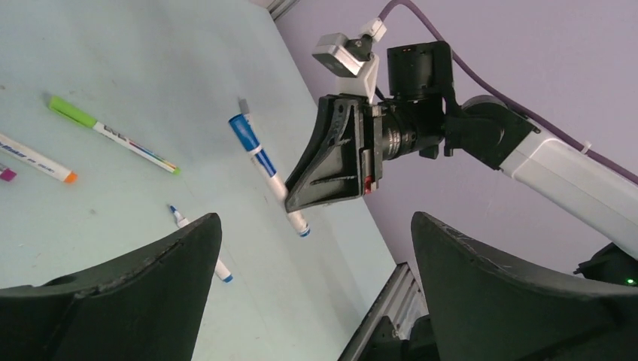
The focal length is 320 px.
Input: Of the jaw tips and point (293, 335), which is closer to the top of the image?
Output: The jaw tips.
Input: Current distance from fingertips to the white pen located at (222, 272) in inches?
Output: 10.9 inches.
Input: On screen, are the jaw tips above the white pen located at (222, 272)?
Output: Yes.
